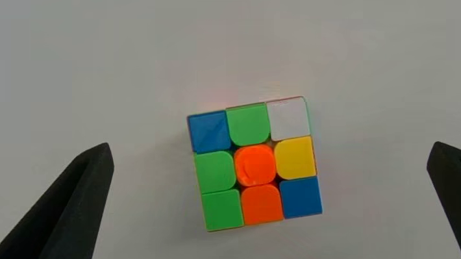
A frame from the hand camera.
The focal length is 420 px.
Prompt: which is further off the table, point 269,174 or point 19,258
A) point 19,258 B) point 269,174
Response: A)

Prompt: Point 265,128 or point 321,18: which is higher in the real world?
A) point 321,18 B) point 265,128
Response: B)

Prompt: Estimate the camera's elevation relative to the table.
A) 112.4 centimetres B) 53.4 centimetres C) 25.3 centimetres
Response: C)

